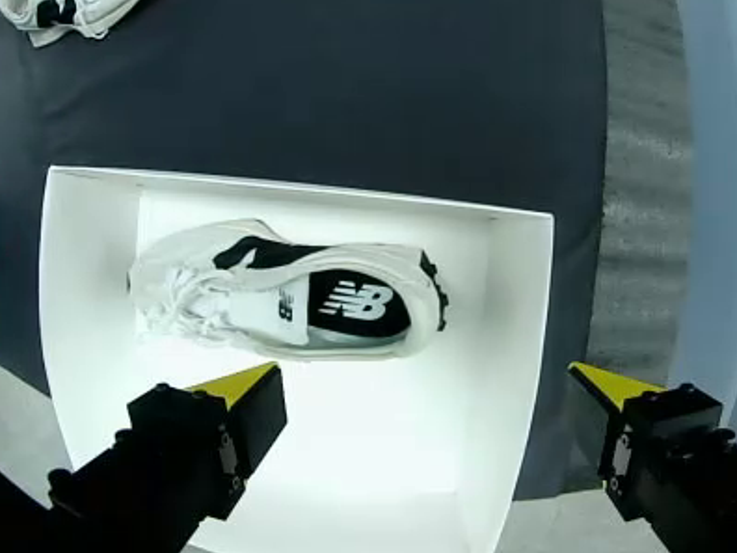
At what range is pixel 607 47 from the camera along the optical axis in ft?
1.024

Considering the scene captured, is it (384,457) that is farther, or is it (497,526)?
(384,457)

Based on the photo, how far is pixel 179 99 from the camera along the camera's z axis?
1.170 feet

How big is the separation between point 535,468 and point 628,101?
42.0cm

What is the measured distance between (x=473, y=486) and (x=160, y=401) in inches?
12.63

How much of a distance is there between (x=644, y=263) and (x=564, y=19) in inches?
11.02

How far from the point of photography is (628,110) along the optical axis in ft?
1.051

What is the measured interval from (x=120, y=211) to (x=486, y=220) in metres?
0.364

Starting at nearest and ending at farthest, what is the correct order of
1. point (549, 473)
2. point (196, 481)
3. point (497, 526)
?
point (196, 481), point (497, 526), point (549, 473)

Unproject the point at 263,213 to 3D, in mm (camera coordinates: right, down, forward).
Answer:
(-101, -57, 362)

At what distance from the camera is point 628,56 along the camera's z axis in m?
0.311

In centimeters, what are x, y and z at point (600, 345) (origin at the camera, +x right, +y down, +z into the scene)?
(23.7, 8.0, 35.7)

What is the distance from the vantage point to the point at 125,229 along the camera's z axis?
14.02 inches

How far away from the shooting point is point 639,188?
13.04 inches

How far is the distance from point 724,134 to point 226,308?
77.9cm

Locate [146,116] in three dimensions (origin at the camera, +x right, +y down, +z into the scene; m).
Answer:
(-0.256, -0.164, 0.362)

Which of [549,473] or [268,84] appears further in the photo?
[549,473]

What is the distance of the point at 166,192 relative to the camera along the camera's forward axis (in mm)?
366

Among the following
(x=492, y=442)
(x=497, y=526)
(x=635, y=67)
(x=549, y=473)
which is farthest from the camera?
(x=549, y=473)

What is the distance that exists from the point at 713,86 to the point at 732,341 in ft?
1.545

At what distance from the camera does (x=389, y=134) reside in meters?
0.344

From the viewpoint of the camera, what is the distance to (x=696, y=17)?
454 millimetres
